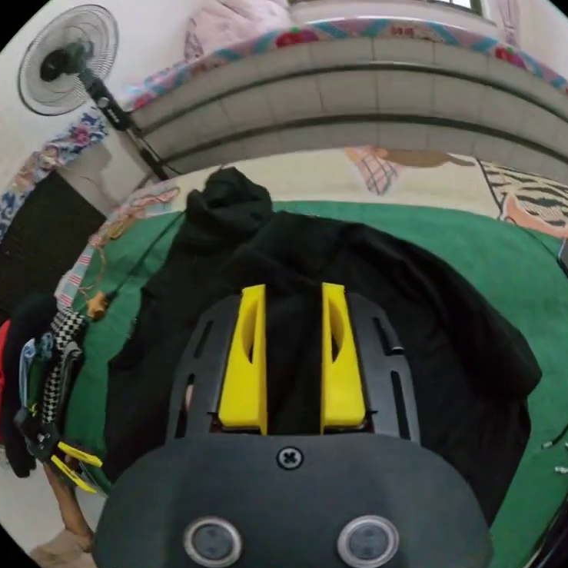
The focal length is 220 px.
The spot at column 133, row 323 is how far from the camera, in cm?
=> about 51.3 centimetres
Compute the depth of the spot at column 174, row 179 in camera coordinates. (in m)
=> about 0.869 metres
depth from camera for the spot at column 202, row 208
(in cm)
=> about 45.5 centimetres
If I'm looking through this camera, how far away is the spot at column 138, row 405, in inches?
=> about 14.8 inches
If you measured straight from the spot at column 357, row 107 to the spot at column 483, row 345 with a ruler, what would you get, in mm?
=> about 1133 millimetres
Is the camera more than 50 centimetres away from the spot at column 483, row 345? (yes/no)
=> no
